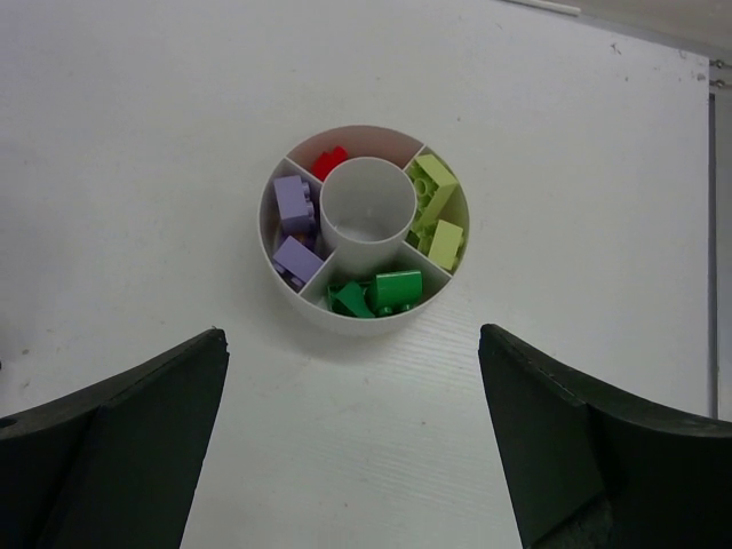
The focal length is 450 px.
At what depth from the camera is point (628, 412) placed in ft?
0.246

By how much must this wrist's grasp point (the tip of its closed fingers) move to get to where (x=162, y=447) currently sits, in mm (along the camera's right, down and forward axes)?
(-42, 20, -47)

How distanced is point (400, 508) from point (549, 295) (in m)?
0.221

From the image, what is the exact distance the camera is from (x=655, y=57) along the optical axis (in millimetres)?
502

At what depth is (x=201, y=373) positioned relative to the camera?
12.6cm

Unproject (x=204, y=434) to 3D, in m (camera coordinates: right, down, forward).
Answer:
(-0.046, 0.044, 0.127)

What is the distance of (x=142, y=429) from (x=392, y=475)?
29.3cm

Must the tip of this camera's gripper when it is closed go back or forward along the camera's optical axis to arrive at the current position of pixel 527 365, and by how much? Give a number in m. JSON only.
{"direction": "back", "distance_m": 0.045}

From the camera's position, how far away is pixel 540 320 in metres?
0.398

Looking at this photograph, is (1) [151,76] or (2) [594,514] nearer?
(2) [594,514]

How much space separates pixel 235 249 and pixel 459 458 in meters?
0.255

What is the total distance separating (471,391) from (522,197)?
19.2 centimetres

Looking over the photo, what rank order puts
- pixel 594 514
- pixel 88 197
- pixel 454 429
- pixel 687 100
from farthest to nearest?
pixel 687 100, pixel 88 197, pixel 454 429, pixel 594 514

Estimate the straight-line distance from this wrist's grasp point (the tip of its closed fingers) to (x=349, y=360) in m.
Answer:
0.231

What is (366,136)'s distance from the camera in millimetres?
337

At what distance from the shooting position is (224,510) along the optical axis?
1.100 ft

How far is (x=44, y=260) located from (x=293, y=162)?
24.0 cm

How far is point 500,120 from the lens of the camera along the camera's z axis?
0.458 metres

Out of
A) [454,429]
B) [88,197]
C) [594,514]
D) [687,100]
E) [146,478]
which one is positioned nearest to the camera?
[594,514]

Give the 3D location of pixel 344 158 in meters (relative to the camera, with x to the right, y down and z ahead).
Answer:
(-0.017, -0.087, 0.330)

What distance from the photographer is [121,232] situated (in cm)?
39.1

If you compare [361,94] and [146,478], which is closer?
[146,478]

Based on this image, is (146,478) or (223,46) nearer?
(146,478)

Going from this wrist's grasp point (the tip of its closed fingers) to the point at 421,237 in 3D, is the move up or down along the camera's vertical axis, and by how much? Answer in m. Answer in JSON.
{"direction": "up", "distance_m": 0.049}

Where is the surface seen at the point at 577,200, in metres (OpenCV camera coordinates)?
(0.203, -0.075, 0.437)

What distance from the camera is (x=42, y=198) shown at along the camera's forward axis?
395 mm

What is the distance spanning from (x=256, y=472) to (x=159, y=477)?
26.8cm
